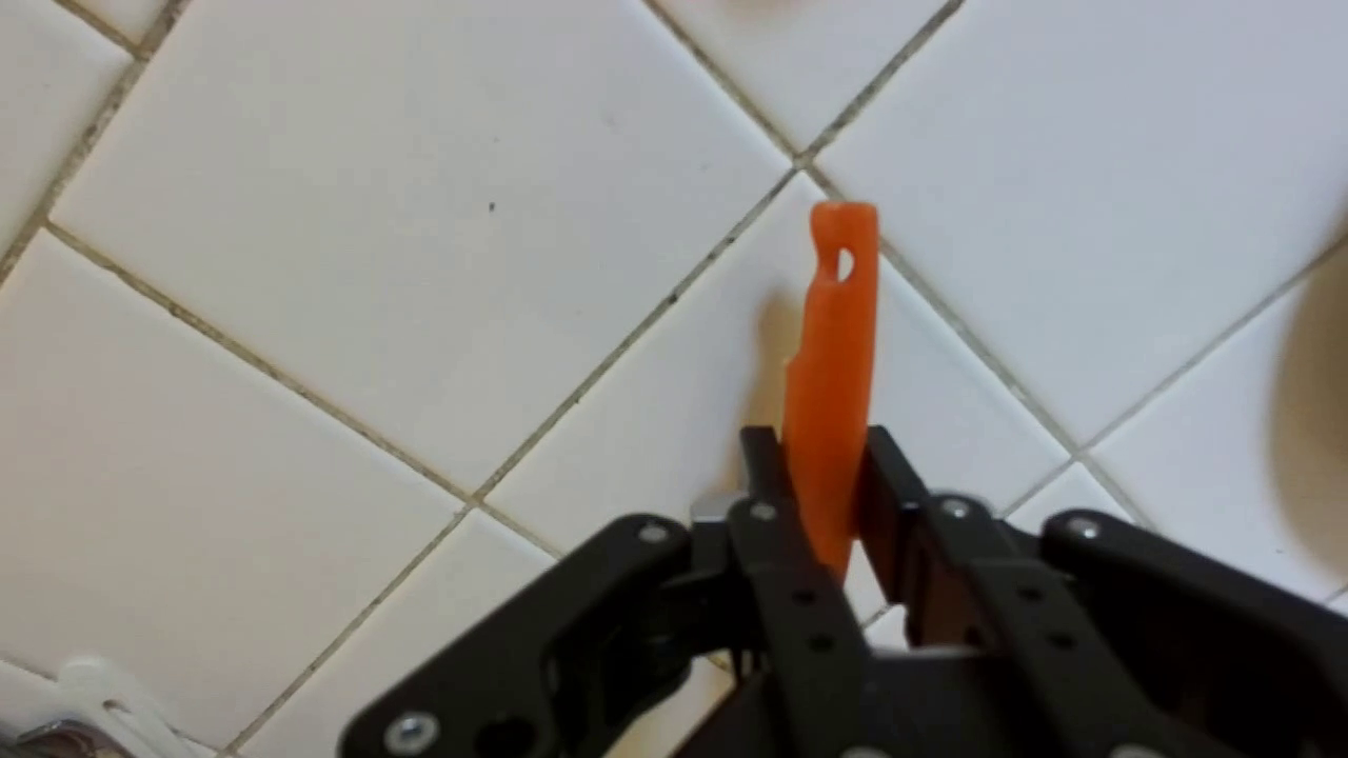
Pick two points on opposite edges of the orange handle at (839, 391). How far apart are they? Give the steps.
Real size ≈ 1.7 cm
Edges: (786, 386), (869, 394)
Apparent size = √((869 - 786)² + (394 - 386)²) = 83 px
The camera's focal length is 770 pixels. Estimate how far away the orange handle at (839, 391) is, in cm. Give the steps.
Depth = focal length × real size / apparent size = 770 × 1.7 / 83 = 15.8 cm
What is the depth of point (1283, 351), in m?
0.194
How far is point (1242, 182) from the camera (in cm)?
17.3
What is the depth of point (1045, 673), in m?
0.082
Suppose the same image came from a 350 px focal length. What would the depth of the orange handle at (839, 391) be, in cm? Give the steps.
Depth = focal length × real size / apparent size = 350 × 1.7 / 83 = 7.2 cm
